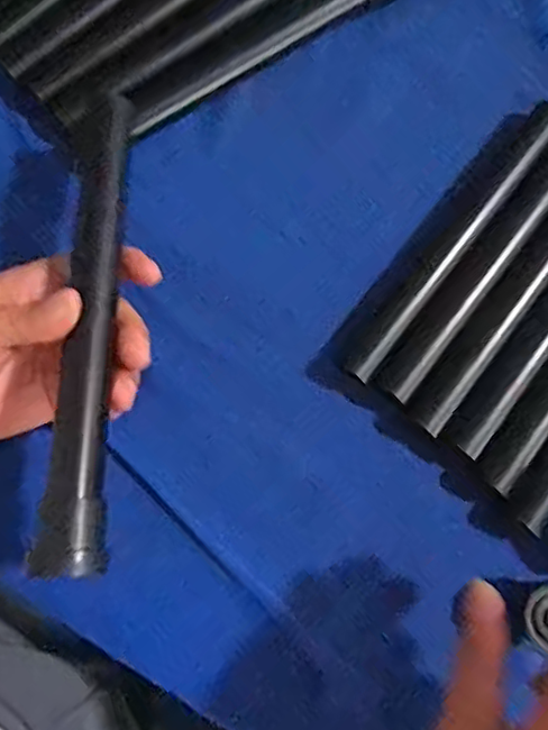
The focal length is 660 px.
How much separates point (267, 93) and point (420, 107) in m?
0.101

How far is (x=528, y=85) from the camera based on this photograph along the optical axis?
16.28 inches

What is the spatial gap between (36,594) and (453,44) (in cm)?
43.5

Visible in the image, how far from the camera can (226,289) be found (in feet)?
1.321

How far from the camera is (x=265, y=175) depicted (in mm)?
418

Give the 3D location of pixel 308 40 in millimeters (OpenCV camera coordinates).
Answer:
(23, -216, 427)

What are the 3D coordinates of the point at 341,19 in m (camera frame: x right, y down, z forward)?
(0.045, -0.231, 0.425)

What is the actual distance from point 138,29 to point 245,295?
190 mm

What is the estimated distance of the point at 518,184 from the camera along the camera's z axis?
0.393 meters

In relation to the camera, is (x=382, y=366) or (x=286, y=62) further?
(x=286, y=62)

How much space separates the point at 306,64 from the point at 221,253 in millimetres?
143

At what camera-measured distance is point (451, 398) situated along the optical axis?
0.371 metres

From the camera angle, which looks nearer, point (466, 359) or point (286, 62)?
point (466, 359)

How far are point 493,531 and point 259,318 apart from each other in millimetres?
183

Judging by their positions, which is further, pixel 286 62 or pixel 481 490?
pixel 286 62

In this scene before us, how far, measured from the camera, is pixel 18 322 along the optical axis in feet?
1.064

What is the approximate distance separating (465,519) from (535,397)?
0.080 meters

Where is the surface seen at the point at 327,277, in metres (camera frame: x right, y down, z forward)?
(0.034, -0.055, 0.406)

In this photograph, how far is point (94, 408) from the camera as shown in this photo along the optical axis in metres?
0.320

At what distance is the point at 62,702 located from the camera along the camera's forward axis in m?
0.438

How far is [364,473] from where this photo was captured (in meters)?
0.388
